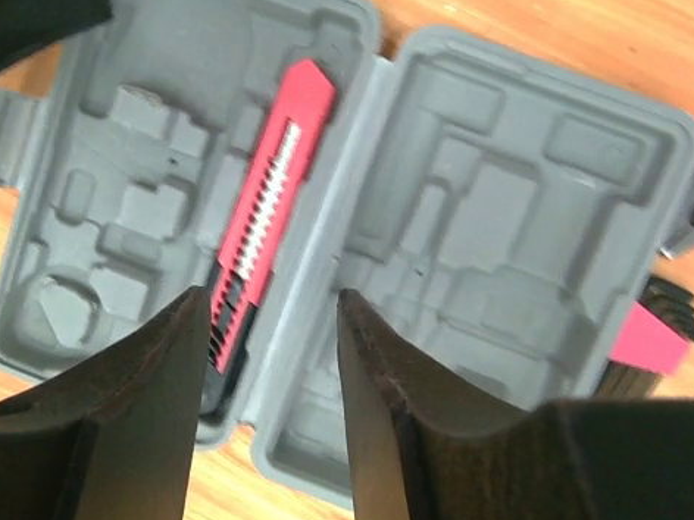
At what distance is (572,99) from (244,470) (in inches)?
8.69

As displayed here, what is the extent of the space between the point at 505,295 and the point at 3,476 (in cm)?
22.7

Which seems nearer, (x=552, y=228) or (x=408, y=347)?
(x=408, y=347)

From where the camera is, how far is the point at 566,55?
0.24 metres

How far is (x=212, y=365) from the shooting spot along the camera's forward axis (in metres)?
0.25

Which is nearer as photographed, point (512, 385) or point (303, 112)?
point (303, 112)

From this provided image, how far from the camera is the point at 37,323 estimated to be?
253mm

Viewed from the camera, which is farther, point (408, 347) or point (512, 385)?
point (512, 385)

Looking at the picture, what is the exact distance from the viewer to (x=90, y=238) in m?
0.25

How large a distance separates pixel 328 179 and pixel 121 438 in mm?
169

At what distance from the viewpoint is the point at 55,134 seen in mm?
238

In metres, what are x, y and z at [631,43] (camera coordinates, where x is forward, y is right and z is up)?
(0.240, 0.117, 0.090)

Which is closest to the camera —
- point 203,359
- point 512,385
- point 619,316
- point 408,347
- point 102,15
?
point 408,347

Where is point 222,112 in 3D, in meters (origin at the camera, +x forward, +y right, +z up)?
(0.239, -0.053, 0.063)

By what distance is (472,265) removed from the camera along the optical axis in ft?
0.80

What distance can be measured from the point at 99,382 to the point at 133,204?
0.17m

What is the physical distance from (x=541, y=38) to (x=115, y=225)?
20.0cm

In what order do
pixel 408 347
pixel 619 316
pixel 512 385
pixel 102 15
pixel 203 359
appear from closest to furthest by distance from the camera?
pixel 408 347, pixel 203 359, pixel 102 15, pixel 619 316, pixel 512 385

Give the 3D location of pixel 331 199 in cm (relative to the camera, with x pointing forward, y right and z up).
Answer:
(23.1, -0.7, 2.5)

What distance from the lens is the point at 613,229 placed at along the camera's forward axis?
0.23 metres

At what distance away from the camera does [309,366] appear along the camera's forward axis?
0.831ft

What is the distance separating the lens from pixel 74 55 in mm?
230

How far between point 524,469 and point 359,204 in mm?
205
